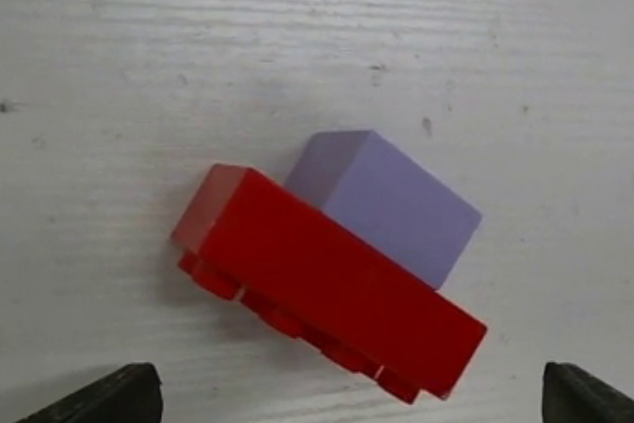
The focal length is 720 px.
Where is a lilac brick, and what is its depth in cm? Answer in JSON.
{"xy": [384, 199], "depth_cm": 14.4}
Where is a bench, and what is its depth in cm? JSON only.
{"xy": [57, 70], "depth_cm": 14.2}
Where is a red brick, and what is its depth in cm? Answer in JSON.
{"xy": [329, 284], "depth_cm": 13.8}
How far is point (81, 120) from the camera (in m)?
0.146
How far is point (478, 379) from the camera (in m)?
0.198
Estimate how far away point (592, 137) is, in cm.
19.9
